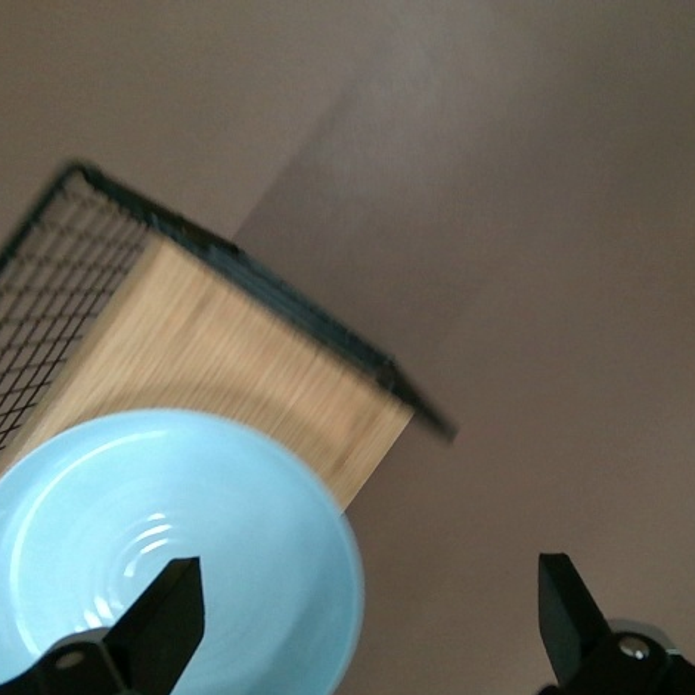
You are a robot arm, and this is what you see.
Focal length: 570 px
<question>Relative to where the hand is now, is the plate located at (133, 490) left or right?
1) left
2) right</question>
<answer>1) left</answer>
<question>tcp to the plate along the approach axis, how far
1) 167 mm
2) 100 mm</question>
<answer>2) 100 mm</answer>
